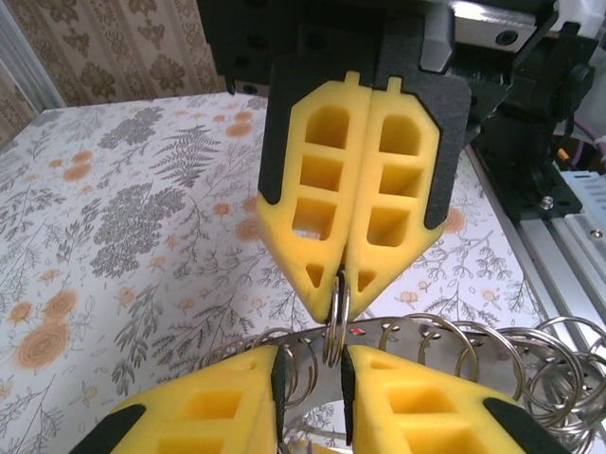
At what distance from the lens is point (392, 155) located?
97mm

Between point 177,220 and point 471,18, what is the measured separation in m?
0.379

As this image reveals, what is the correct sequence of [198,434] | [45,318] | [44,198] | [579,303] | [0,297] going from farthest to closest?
[44,198] → [0,297] → [45,318] → [579,303] → [198,434]

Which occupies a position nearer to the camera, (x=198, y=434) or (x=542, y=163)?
(x=198, y=434)

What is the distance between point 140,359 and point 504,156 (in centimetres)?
42.1

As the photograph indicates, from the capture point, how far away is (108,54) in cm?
66.9

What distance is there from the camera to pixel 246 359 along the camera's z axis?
82 millimetres

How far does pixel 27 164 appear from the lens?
55.3 centimetres

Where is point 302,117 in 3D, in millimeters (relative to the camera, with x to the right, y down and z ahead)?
(-1, -29, 96)

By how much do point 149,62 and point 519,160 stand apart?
63.7 centimetres

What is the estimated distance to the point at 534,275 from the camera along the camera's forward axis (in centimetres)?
32.4

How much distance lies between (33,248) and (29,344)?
138mm

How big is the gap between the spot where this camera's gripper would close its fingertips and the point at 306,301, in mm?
16

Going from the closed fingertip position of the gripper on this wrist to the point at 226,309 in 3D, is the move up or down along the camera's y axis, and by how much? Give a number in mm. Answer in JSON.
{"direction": "down", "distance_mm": 40}

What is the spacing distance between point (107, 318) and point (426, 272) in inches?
11.75

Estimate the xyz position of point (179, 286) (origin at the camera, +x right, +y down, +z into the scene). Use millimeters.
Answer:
(-123, 57, 358)

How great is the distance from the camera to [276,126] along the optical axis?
3.79 inches

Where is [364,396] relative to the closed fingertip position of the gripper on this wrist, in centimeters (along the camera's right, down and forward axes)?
(0.9, -0.3, -2.6)

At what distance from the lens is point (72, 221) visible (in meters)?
0.445

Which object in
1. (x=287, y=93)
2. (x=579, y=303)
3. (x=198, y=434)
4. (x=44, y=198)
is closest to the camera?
(x=198, y=434)

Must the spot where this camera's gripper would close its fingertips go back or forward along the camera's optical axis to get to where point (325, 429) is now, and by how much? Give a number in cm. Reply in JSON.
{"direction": "forward", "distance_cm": 16.0}

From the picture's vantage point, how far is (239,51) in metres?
0.117

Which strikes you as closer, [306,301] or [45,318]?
[306,301]

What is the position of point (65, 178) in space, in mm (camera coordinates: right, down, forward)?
(-339, -70, 515)

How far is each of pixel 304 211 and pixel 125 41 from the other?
2.350 feet

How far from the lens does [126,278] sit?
14.64 inches
